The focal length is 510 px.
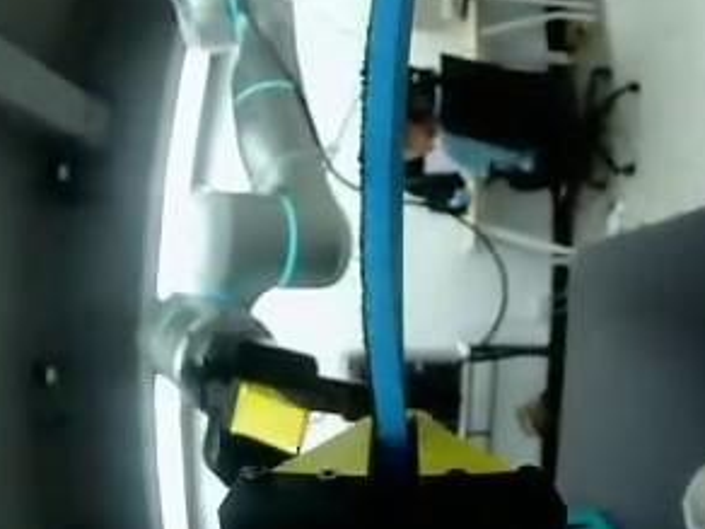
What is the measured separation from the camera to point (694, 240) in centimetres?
41.9

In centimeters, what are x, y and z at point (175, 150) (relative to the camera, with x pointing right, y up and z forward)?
(-108.0, 66.6, 290.0)

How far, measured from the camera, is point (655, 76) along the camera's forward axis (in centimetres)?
179.5

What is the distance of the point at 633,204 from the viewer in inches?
81.99

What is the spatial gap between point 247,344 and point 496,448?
300.8cm

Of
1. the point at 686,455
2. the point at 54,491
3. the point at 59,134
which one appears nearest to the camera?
the point at 686,455

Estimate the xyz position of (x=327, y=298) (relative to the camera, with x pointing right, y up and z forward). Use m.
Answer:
(-0.155, -0.207, 3.110)

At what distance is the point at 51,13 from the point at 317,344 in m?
2.69

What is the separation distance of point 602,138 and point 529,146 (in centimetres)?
61.8

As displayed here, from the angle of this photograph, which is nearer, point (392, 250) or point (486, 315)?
point (392, 250)

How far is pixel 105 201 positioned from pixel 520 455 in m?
3.08

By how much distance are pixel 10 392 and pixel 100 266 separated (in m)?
1.01

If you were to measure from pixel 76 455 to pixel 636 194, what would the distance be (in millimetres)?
3687

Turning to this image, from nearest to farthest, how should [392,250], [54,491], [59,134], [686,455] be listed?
[392,250] < [686,455] < [59,134] < [54,491]

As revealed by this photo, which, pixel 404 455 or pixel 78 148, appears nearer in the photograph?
pixel 404 455

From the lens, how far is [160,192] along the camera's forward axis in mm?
2877

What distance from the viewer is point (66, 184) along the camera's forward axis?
2956mm

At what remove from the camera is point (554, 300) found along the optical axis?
298.9 centimetres

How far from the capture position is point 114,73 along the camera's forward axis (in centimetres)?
299.5

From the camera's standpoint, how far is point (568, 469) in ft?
2.47

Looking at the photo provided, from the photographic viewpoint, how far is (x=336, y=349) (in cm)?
308.7

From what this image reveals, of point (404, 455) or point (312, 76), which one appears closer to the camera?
point (404, 455)

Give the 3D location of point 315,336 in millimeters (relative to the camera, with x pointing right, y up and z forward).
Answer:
(-231, -445, 3110)
